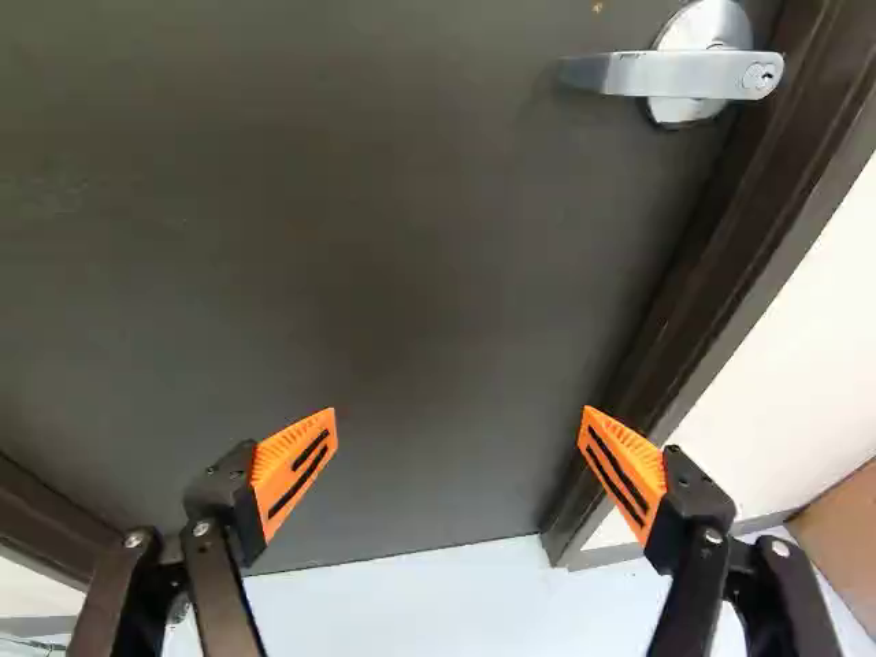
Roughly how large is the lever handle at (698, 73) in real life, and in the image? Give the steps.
True span ≈ 14.4 cm
Endpoints: (560, 68), (780, 76)
Apparent span = √((780 - 560)² + (76 - 68)²) = 220 px
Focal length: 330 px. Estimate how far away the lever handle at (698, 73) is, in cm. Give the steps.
Depth = focal length · true span / apparent span = 330 · 14.4 / 220 = 21.6 cm
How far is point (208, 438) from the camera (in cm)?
46.3
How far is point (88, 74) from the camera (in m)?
0.207
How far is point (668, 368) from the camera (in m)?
0.404
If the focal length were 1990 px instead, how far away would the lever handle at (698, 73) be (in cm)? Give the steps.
Depth = focal length · true span / apparent span = 1990 · 14.4 / 220 = 130.3 cm
